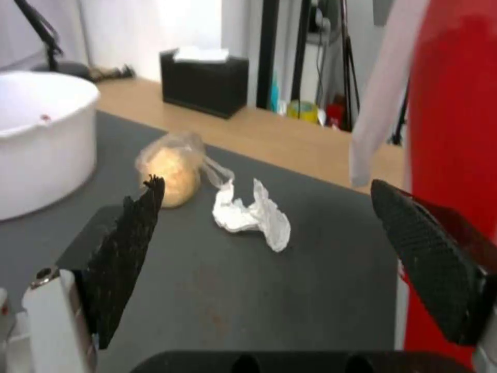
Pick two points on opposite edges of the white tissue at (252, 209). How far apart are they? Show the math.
True size ≈ 10.9 cm
Opposite edges: (216, 194), (289, 225)
Size in pixels = √((289 − 216)² + (225 − 194)²) = 79 px
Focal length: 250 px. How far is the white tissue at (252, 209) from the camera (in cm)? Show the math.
Depth = focal length × true size / size in pixels = 250 × 10.9 / 79 = 34.5 cm
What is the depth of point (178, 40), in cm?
80.0
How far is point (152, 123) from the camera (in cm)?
59.7
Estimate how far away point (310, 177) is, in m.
0.47
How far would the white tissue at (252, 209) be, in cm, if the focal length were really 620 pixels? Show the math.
Depth = focal length × true size / size in pixels = 620 × 10.9 / 79 = 85.5 cm
